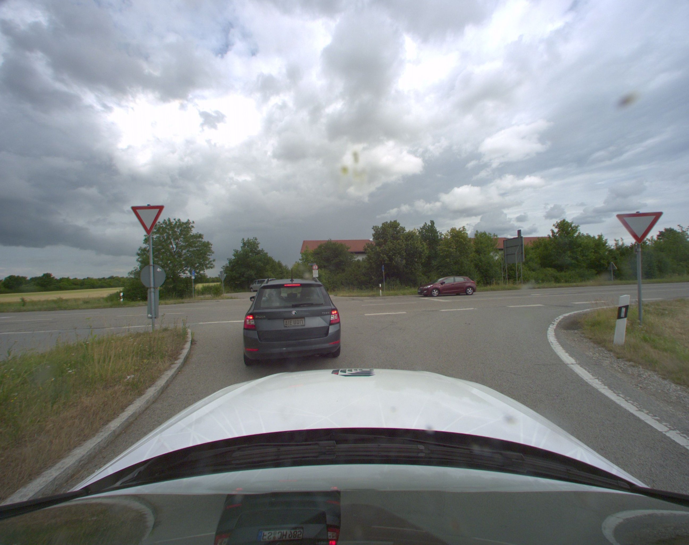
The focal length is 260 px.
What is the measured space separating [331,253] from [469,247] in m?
17.8

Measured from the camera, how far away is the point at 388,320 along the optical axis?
27.4ft

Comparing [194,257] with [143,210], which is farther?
[194,257]

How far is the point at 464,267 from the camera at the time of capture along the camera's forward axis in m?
30.0

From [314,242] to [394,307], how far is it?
1830 inches

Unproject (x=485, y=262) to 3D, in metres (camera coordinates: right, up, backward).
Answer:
(16.22, 0.99, -30.62)

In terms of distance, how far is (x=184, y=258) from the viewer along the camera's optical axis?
3088 centimetres

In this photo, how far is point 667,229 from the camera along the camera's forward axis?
43019 millimetres

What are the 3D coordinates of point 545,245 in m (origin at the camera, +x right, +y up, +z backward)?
(26.58, 3.39, -34.99)

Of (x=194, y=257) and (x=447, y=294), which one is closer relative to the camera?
(x=447, y=294)

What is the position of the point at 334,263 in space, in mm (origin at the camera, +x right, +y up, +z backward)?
(-2048, 1034, -36281)

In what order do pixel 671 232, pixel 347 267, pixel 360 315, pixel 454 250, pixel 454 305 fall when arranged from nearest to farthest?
pixel 360 315 → pixel 454 305 → pixel 454 250 → pixel 347 267 → pixel 671 232

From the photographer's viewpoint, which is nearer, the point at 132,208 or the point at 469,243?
the point at 132,208

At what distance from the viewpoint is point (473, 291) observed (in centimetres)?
1870

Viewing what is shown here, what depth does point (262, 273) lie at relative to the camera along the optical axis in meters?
47.8

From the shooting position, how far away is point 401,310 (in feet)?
34.2

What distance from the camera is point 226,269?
43016mm

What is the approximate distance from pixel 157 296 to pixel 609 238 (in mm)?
56317

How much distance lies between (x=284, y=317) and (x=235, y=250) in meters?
45.3

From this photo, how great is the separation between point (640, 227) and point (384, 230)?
80.8 feet

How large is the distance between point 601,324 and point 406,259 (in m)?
24.2

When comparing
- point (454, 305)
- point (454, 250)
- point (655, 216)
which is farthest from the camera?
point (454, 250)

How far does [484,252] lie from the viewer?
35.2 metres
